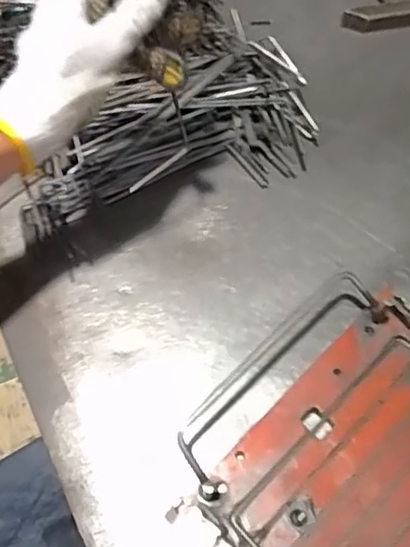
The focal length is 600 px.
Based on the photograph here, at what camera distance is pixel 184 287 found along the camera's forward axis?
19.45 inches

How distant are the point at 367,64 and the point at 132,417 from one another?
0.415 m

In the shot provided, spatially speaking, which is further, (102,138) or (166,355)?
(102,138)

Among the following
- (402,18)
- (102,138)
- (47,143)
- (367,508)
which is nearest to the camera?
(47,143)

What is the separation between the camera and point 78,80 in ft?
1.160

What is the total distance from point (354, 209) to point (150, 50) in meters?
0.231

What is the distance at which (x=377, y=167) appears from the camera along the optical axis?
0.550 metres

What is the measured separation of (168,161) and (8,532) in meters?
0.348

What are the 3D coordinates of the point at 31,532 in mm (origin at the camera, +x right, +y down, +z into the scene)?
(-147, 218, 508)

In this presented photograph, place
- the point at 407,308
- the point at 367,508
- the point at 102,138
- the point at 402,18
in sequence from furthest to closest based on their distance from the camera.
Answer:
the point at 402,18
the point at 102,138
the point at 407,308
the point at 367,508

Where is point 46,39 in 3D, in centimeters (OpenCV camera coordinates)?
(-9.5, -14.1, 35.5)

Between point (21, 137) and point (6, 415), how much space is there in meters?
0.915

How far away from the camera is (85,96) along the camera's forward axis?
35.8 centimetres

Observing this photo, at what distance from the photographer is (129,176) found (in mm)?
533

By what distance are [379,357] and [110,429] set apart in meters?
0.205

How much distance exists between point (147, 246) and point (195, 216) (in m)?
0.051

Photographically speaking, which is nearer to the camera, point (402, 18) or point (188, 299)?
point (188, 299)

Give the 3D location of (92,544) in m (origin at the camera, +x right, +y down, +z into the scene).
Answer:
(-0.077, 0.185, 0.414)

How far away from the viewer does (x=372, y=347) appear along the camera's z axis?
0.457 meters

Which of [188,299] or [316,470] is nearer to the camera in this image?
[316,470]

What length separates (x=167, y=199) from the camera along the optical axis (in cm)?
53.6

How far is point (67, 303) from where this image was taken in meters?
0.490

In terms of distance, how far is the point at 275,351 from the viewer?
466 mm
